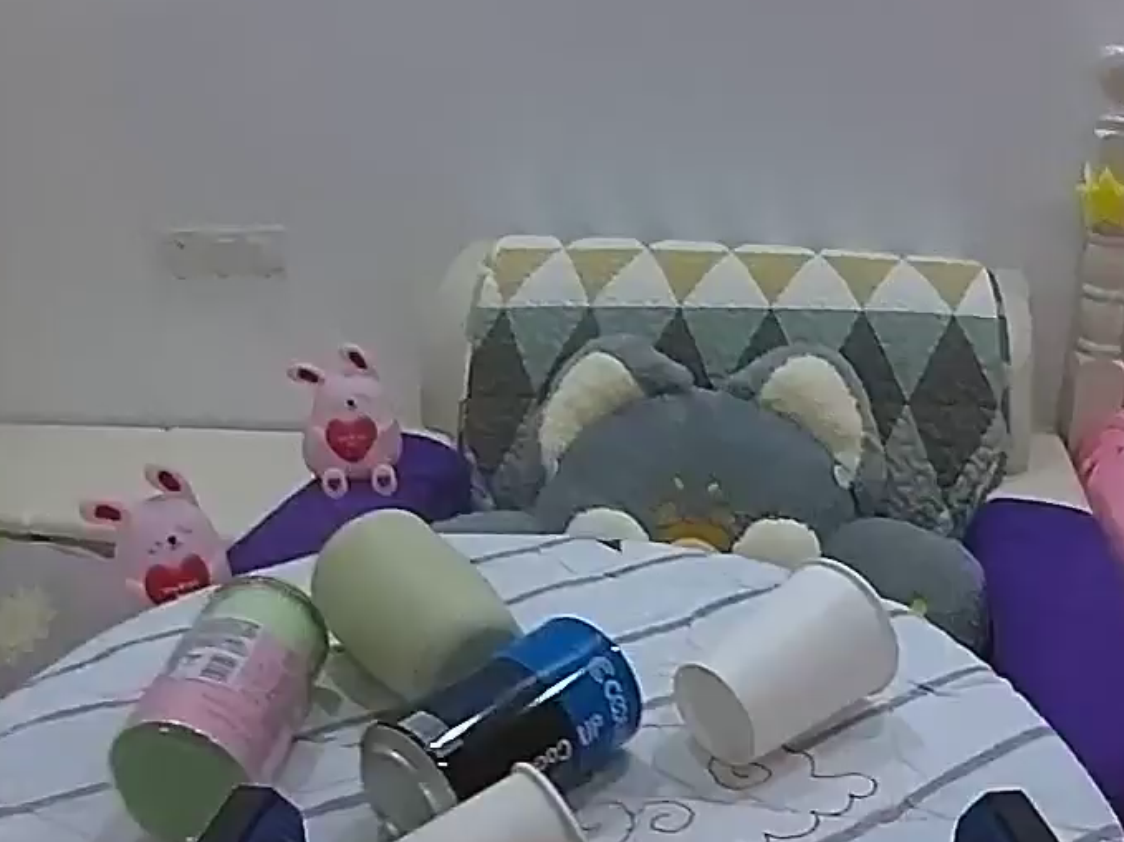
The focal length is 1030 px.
Suppose the photo fades out column by column, beginning on the right. Is the white cup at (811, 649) gone before the middle of the picture?
yes
Which side, left or right, should the arm veer to deliberately nudge the white cup?
right
